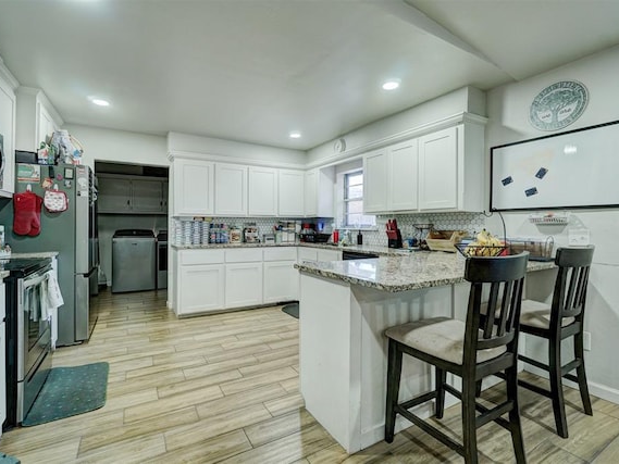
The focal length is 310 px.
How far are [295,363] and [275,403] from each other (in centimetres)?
61

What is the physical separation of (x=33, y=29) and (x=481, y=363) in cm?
323

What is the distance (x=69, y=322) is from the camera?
9.54 feet

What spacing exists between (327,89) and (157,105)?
5.90 feet

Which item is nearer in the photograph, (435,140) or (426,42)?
(426,42)

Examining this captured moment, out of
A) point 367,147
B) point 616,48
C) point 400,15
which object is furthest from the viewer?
point 367,147

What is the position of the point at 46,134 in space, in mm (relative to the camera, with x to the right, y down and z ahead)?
(-2698, -1001, 3067)

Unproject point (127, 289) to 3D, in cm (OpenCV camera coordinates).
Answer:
(-323, 103, 538)

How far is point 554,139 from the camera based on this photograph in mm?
2497

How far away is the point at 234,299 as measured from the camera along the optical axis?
13.7 feet

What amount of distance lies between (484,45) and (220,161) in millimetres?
3243

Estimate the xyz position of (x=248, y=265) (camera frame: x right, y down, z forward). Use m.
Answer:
(-0.86, 0.47, 4.30)

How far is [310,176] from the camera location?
5.02 meters

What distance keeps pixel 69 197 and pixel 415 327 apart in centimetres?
323

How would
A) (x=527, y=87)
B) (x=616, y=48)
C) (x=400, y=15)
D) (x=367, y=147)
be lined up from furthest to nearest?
(x=367, y=147) → (x=527, y=87) → (x=616, y=48) → (x=400, y=15)

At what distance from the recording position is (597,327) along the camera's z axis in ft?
7.53

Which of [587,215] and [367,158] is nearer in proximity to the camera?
[587,215]

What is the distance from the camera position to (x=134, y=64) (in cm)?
239

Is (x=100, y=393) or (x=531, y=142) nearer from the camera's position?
(x=100, y=393)

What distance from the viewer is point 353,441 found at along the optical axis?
1.60 meters

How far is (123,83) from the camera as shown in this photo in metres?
2.70

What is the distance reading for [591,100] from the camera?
2.32 meters

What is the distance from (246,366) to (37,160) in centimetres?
270
